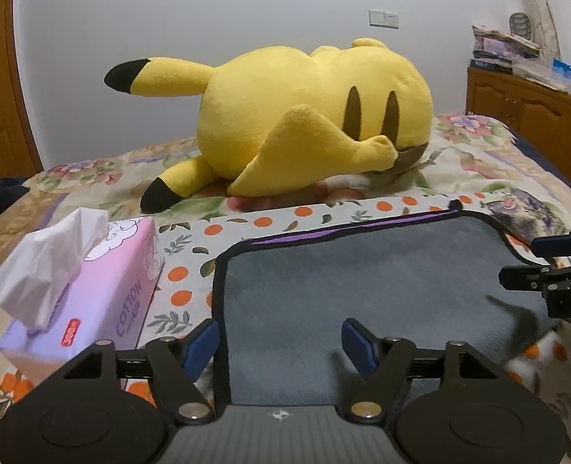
[request] How far do you reckon the point at (247, 41) is from the point at (273, 269)? Give it in cm.
[reply] 133.1 cm
[request] Not the pixel distance, the real one: how far is the point at (409, 199) from the point at (274, 392)? Give it in cm.
[reply] 30.6 cm
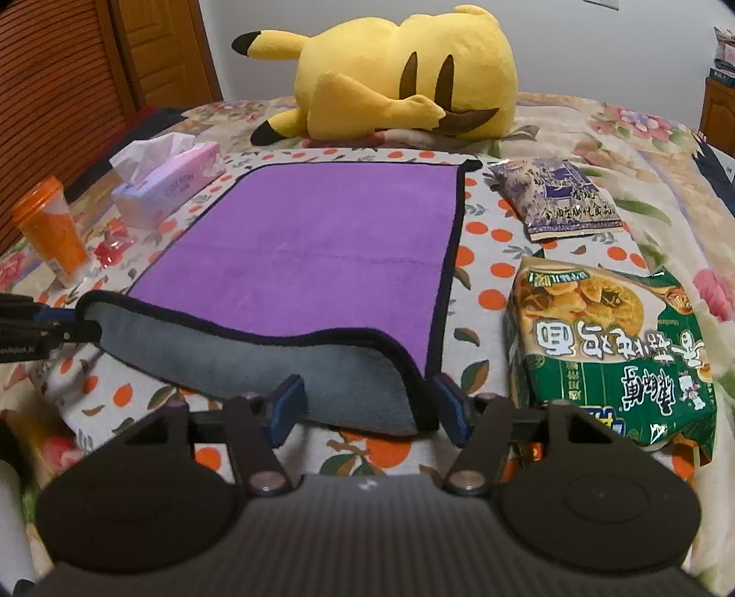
[request] How far do you reckon the point at (167, 101) is from the point at (448, 468)? Give it in cm.
[reply] 188.6 cm
[request] Not the pixel distance, the real one: how far is the point at (454, 46) from the point at (382, 448)? Give it in cm.
[reply] 50.8 cm
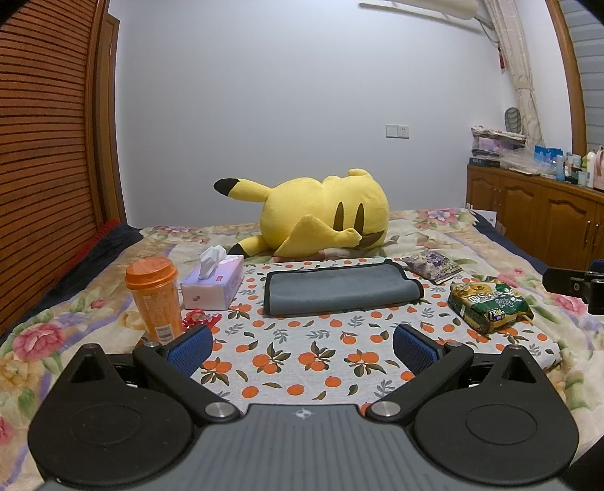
[request] How far do you reckon the point at (238, 297) is from the point at (321, 278)? Give it in cm.
[reply] 17.8 cm
[request] Not the pixel distance, the real one: how far is the point at (120, 396) from the point at (417, 216)? Give it in cm.
[reply] 120.6 cm
